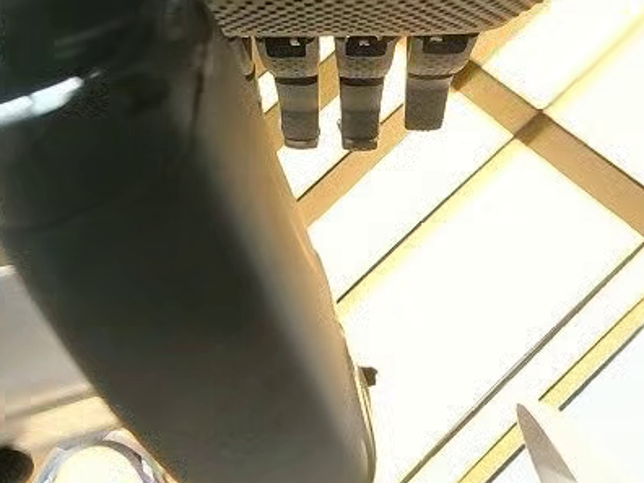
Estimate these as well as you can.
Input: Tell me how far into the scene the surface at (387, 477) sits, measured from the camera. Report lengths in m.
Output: About 0.624 m.
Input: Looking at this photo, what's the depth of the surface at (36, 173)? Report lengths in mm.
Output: It's roughly 52 mm from the lens.
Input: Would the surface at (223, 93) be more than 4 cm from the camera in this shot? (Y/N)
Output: Y
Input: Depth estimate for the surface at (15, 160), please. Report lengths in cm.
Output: 5.2 cm or so.
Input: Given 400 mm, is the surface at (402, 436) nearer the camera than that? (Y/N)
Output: N
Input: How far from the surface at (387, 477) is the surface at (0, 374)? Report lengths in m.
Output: Estimated: 0.541 m.
